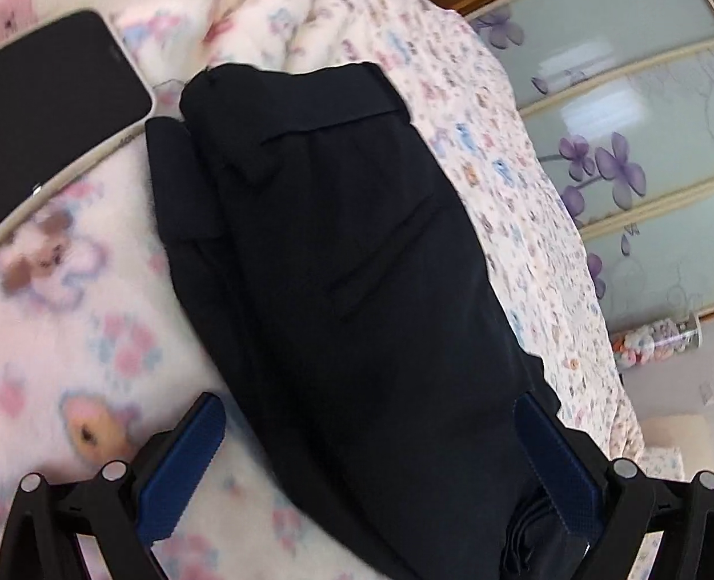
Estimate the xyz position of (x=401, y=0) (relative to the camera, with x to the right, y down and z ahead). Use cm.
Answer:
(5.8, -42.3, 37.7)

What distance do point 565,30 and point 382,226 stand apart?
2294mm

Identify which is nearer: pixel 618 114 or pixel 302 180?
pixel 302 180

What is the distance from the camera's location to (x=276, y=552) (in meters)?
0.09

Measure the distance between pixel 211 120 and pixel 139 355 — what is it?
83mm

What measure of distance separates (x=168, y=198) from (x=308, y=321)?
0.211 ft

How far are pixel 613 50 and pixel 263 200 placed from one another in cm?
235.7

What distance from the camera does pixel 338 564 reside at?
0.11m

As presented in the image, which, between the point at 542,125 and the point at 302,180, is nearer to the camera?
the point at 302,180

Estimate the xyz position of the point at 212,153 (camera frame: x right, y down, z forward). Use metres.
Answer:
(-0.051, -0.047, 0.108)

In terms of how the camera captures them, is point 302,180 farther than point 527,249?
No

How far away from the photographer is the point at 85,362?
0.226 feet

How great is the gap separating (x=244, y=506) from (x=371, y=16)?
415 millimetres

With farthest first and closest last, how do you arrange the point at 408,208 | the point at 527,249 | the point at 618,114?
the point at 618,114
the point at 527,249
the point at 408,208

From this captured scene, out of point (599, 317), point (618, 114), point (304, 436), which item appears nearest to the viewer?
point (304, 436)

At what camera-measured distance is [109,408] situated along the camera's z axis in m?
0.07

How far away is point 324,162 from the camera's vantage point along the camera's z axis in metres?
0.14

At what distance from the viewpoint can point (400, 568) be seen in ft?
0.40

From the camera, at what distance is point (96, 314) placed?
7.4 cm

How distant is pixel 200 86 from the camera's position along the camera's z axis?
107 millimetres

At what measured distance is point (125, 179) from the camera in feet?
0.29

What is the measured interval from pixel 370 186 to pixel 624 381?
7.738 ft

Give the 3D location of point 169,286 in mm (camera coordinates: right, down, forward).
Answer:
(-57, -1, 96)
